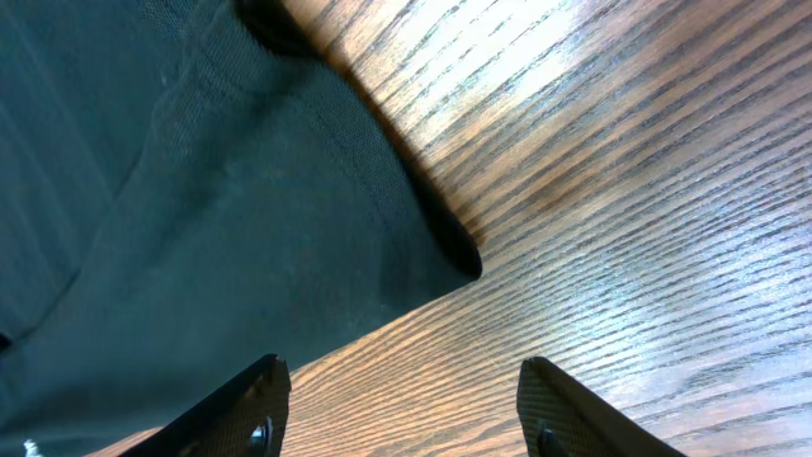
Prompt: Looking at the image, how far left or right of the fingertips is the black fabric at <226, 234>? A rough figure will do.
Response: Left by 7cm

Prompt: If we only count the gripper's forward direction, how far is the black fabric at <226, 234> from the fingertips? A rough figure will do.
Response: 8cm

